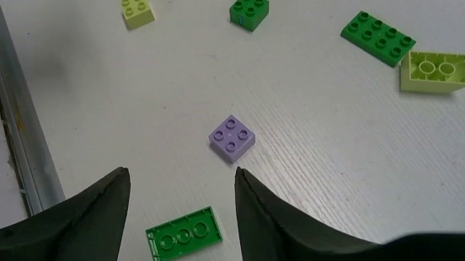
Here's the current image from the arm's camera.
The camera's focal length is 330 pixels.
Of the two objects the dark green lego at (248, 10) and the long green lego at (181, 236), which is at the smaller distance from the gripper's fingertips?
long green lego
Across the image, toward the dark green lego at (248, 10), which way does the yellow-green lego at (426, 71) need to go? Left or right?
left
Within the camera frame, is the yellow-green lego at (426, 71) situated up or down from the long green lego at (181, 236)?
up
